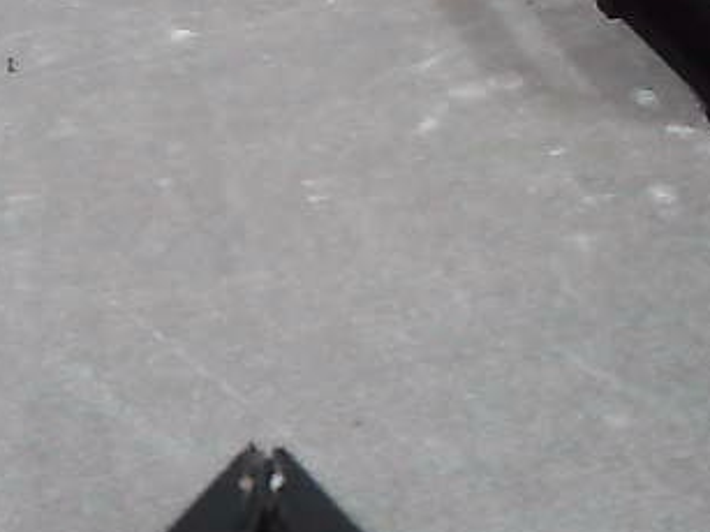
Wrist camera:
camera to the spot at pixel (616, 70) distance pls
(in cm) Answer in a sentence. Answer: Relative to the camera, the spot at pixel (616, 70) sits at a depth of 43.3 cm.
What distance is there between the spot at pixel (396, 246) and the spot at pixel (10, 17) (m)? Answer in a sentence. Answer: The straight-line distance between the spot at pixel (396, 246) and the spot at pixel (10, 17) is 0.257 m.
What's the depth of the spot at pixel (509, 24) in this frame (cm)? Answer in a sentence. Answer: From the lens, the spot at pixel (509, 24) is about 47.1 cm away.
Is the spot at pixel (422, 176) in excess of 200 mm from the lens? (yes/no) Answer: Yes.
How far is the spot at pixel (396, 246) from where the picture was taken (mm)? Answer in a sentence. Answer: The spot at pixel (396, 246) has a depth from the camera of 338 mm.
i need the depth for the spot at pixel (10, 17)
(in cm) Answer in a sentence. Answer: In camera coordinates, the spot at pixel (10, 17) has a depth of 48.8 cm.
